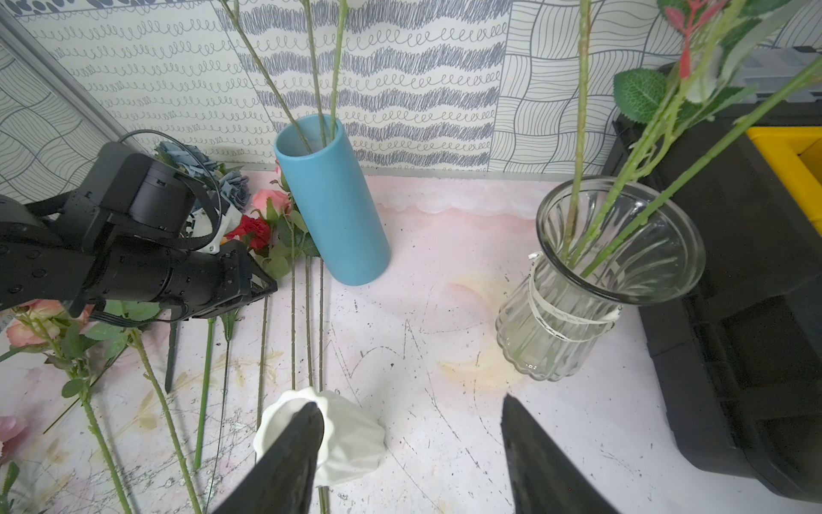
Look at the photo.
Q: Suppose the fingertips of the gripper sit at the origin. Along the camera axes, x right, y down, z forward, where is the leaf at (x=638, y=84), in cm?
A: (15.8, -15.7, 10.2)
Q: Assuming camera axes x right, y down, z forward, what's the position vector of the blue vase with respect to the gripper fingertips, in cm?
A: (-8.2, -12.0, 18.6)
